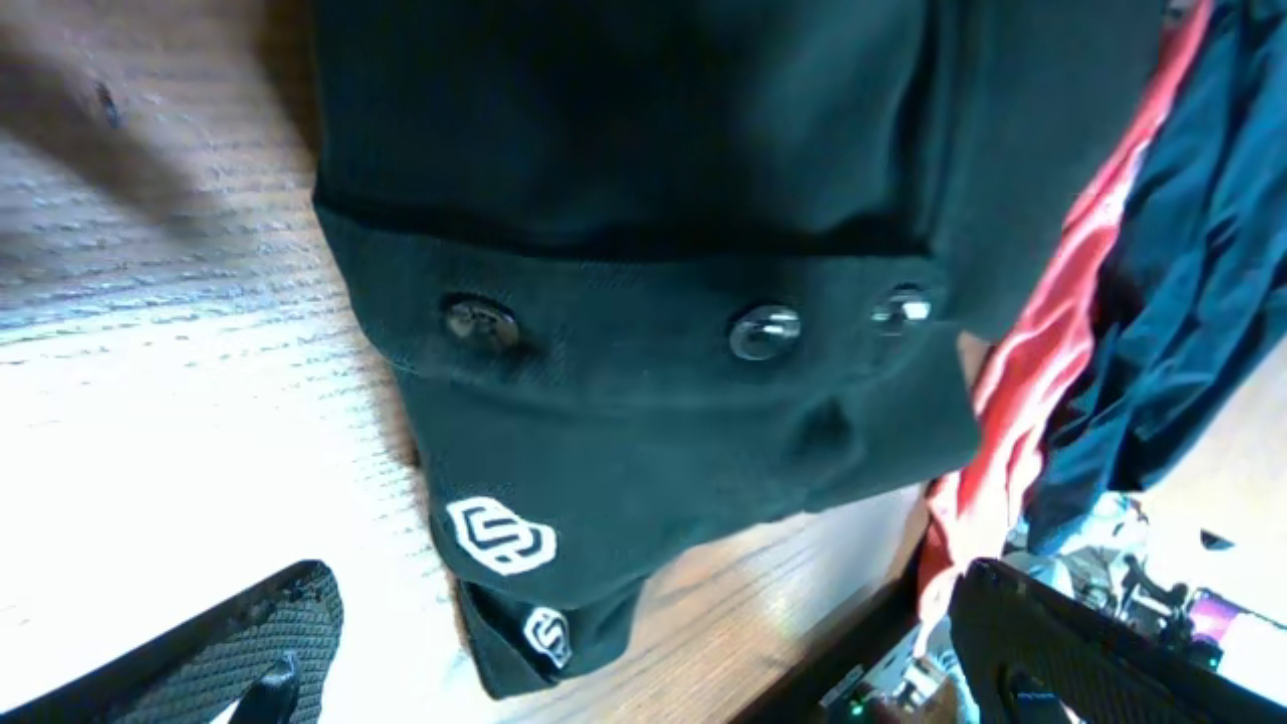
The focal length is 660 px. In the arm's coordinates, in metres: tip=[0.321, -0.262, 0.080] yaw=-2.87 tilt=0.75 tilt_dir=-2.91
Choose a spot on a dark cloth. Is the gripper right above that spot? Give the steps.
Dark cloth: at (618, 171)
Going straight down, the gripper lands at: (461, 439)
Gap right in the image: about 0.019 m
Gap up in the image: about 0.053 m
Image right, in the arm's axes = (cos(yaw), sin(yaw)) = (cos(-2.87), sin(-2.87)) = (-0.963, -0.268)
Image up, in the arm's axes = (-sin(yaw), cos(yaw)) = (0.268, -0.963)
Move = gap right * image right + gap up * image up = 0.019 * (-0.963, -0.268) + 0.053 * (0.268, -0.963) = (-0.004, -0.056) m
New position = tip + move = (0.321, -0.262) + (-0.004, -0.056) = (0.317, -0.318) m
Distance to move = sqrt((-0.004)^2 + (-0.056)^2) = 0.056 m
Lined up (within 0.02 m)? 0.056 >= 0.02, so no
